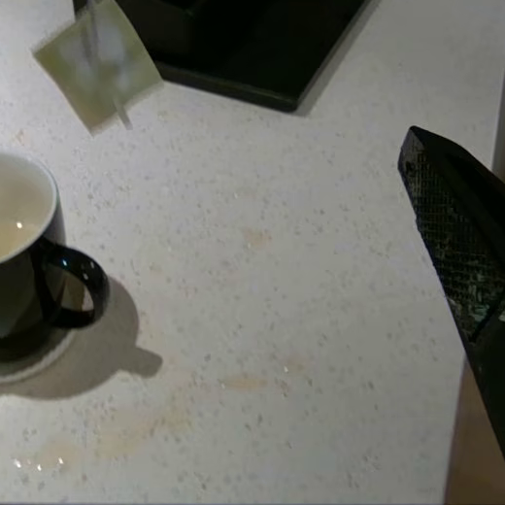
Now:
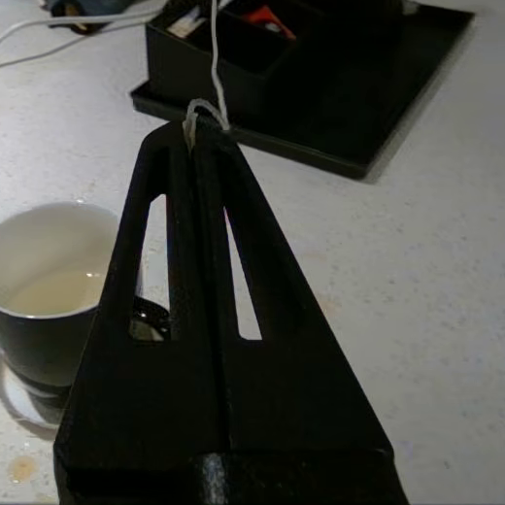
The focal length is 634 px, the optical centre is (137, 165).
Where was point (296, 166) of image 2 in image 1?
[228, 102]
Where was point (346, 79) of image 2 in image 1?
[278, 11]
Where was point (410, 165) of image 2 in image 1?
[341, 96]
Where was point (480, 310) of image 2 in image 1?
[406, 235]
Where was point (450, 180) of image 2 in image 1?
[379, 108]
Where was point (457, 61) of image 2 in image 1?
out of view
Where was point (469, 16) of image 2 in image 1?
out of view
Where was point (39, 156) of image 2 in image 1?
out of view
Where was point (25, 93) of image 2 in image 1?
out of view
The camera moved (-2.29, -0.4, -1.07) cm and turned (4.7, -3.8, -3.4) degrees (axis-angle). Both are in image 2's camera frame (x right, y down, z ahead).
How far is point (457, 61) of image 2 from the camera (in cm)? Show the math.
Same point in image 1: out of view, so can't triangulate
Depth by eye ~ 67.4 cm
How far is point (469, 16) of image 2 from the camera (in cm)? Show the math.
Same point in image 1: out of view, so can't triangulate
Depth by eye ~ 72.1 cm
